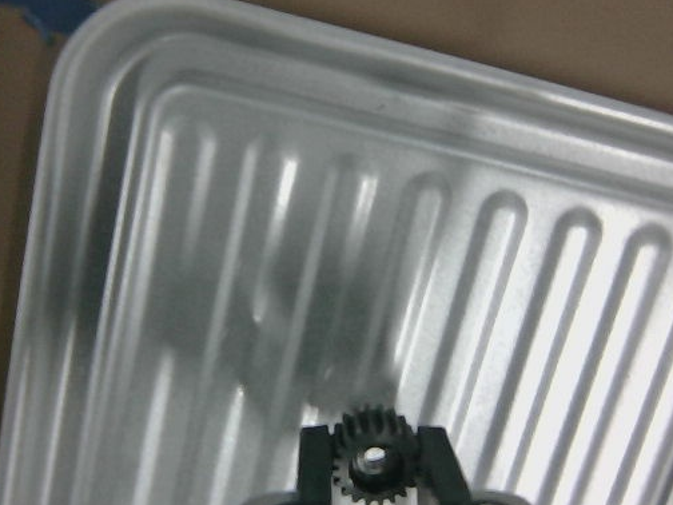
Input: For the log: distance between the point at [445, 477] and the point at [427, 151]? I need it in cm.
Output: 7.6
Input: Find the distance between the point at [4, 19] and the point at [71, 400]. I need it in cm.
Output: 9.6
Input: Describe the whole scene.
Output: A shiny silver tray with long parallel ridges and rounded corners fills most of the view, lying on a brown surface. At the bottom edge, a small black toothed gear sits between two dark gripper fingers. A bit of blue shows in the top left corner.
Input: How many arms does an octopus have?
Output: An octopus has eight arms.
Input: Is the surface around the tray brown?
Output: Yes, it's brown.
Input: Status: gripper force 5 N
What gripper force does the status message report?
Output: The reported gripper force is 5 N.
Input: Depth to the small black toothed bearing gear at [374, 460], please. I need it in cm.
Output: 14.3
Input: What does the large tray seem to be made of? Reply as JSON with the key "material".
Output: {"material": "metal"}
Input: The ribbed silver tray at [299, 190] from the small black toothed bearing gear at [374, 460], distance? I need it in cm.
Output: 6.7
